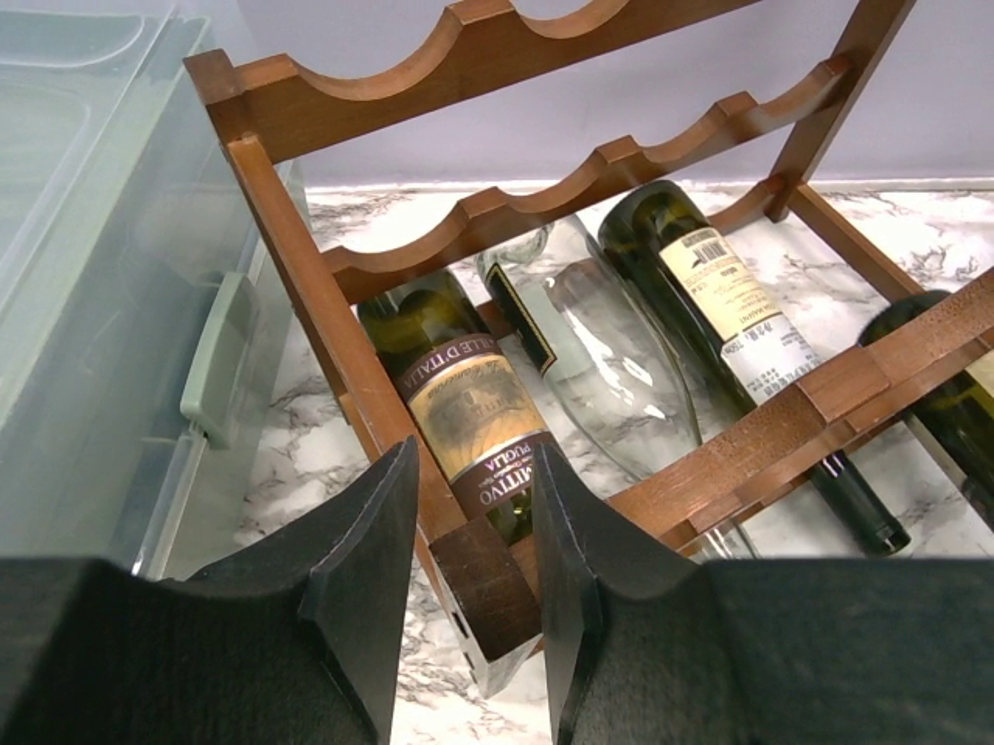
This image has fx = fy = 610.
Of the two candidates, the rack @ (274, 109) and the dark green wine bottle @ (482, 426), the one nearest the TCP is the rack.
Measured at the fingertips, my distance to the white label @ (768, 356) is 11.8 in.
